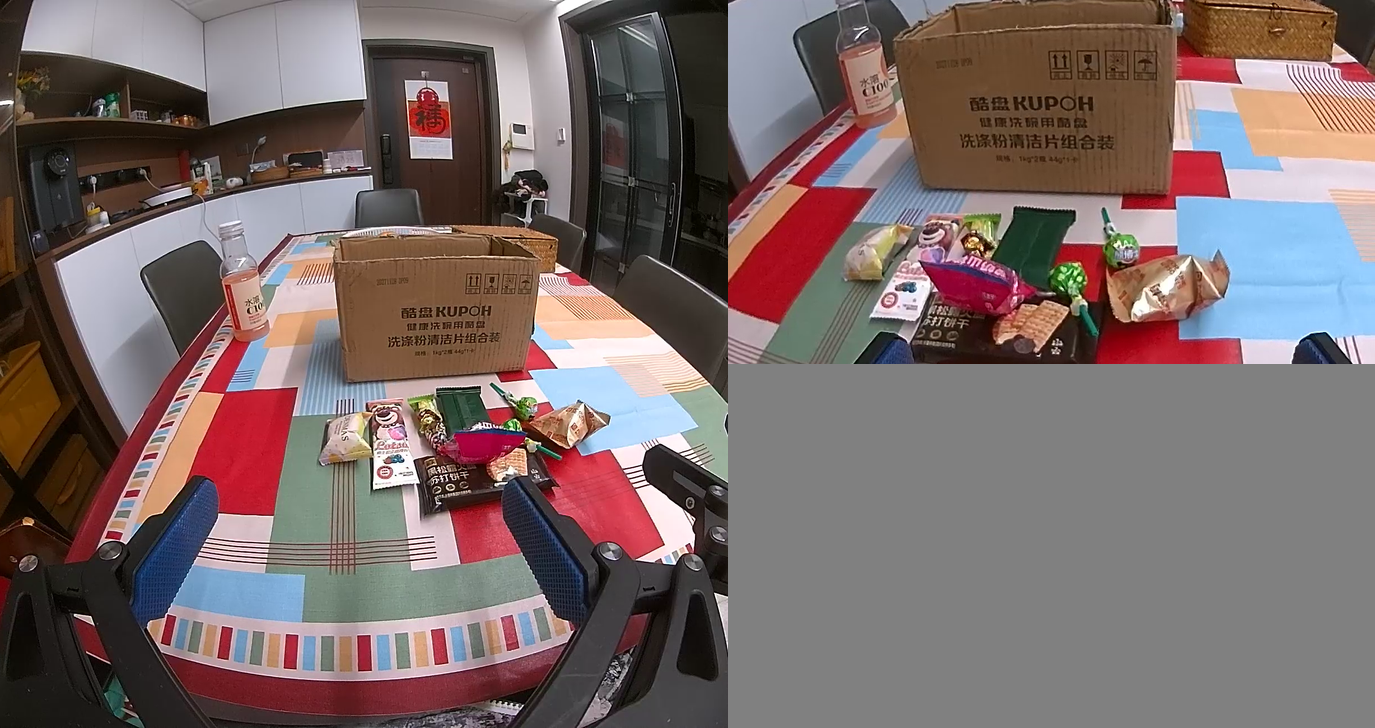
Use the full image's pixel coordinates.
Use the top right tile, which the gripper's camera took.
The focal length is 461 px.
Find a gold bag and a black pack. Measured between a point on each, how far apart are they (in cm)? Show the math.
Gold bag: pixel (1163, 288), depth ≈ 27.1 cm
Black pack: pixel (1007, 334), depth ≈ 26.4 cm
Difference across the image ≈ 9.7 cm
Depth difference = 27.1 − 26.4 = 0.7 cm
Straight-line distance = √(difference across the image² + depth difference²) = √(9.7² + 0.7²) = 9.7 cm
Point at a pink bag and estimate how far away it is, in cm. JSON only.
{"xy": [977, 282], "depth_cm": 24.1}
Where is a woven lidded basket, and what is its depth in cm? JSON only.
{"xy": [1256, 24], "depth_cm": 68.2}
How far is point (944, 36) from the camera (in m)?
0.329
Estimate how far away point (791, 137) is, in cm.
106.3
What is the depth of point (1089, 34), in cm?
31.9
